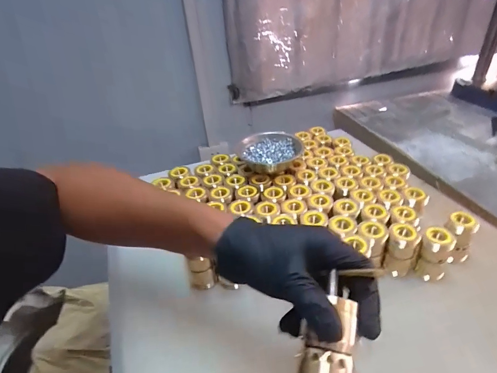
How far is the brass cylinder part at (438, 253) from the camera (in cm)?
43.5
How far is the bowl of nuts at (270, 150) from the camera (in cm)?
58.2
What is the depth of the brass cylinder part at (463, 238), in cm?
46.0
